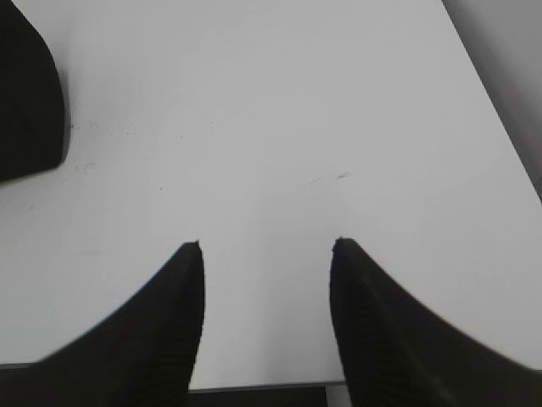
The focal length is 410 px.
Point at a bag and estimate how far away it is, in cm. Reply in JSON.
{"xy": [30, 102], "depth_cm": 36.9}
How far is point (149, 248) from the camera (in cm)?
35.9
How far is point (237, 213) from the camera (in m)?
0.38
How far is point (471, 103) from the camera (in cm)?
45.0
